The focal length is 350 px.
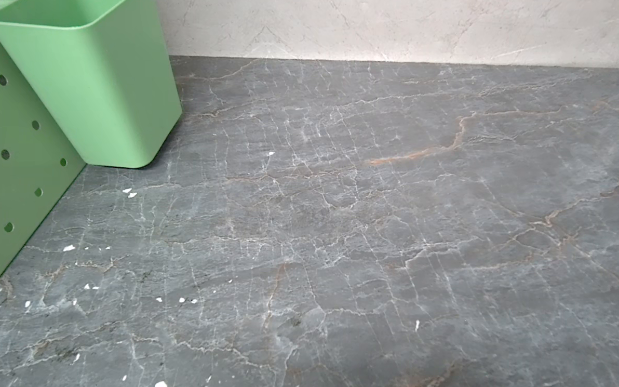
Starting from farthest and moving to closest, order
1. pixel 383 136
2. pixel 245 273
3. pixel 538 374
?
1. pixel 383 136
2. pixel 245 273
3. pixel 538 374

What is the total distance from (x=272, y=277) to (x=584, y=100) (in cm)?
33.6

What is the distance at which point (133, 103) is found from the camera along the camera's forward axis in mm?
261

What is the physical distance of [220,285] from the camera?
0.701 ft

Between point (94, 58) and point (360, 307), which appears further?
point (94, 58)

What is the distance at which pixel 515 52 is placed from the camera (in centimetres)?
39.9

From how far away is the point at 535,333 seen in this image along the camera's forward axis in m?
0.172

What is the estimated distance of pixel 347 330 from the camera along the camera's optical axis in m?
0.185

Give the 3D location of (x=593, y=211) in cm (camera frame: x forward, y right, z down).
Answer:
(22.5, 20.3, 1.2)

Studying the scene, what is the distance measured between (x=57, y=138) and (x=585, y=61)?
53.3 cm

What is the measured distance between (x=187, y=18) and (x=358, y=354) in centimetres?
40.6

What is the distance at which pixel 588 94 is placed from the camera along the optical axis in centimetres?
32.5

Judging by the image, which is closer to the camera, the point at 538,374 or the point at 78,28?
the point at 538,374

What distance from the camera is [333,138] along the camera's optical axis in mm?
304

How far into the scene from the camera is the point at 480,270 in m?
0.202

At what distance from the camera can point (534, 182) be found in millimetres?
249

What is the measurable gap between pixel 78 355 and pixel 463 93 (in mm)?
356

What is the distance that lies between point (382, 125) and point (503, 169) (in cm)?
10.8

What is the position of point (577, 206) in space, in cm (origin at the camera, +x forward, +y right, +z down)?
(23.0, 19.3, 0.9)

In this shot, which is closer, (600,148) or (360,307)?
(360,307)

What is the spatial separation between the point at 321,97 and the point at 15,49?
218 mm

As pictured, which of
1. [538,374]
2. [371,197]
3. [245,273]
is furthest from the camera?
[371,197]

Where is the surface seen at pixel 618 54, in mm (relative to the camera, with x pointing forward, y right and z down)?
(383, 364, -153)
